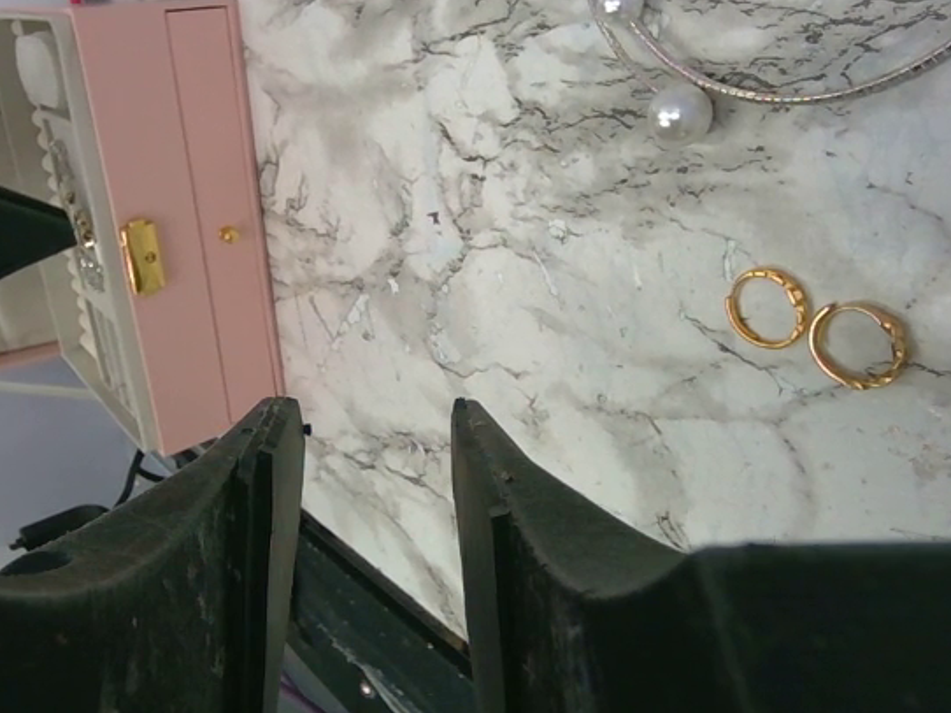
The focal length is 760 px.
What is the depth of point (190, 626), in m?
0.07
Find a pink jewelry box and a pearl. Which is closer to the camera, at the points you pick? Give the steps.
Pink jewelry box: at (120, 137), depth ≈ 34.8 cm
Pearl: at (678, 106), depth ≈ 18.4 cm
Depths: 18.4 < 34.8
Closer to the camera: pearl
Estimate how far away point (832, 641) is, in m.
0.03
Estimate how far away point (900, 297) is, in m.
0.17
